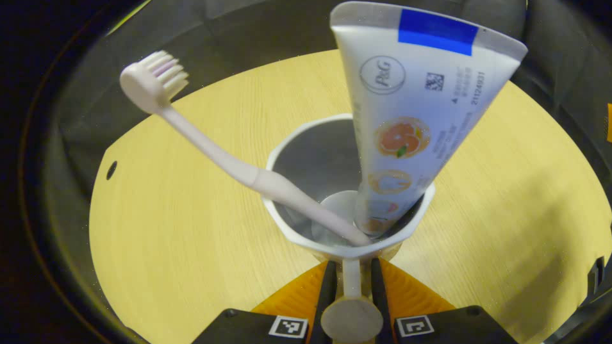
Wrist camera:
What distance separates the surface at (218, 239) from the camera (centimeters)? Digits only.
19.9

What distance separates the surface at (222, 113) from the camera (centimeters)? Digits only.
29.5

What distance separates the surface at (307, 88) from the camera (centimeters)? Digits only.
28.3

What distance separates the surface at (266, 49) from the camera (centimeters)? Digits only.
39.9

What distance separates the surface at (316, 322) from the camera (centimeters)? Digits only.
6.4

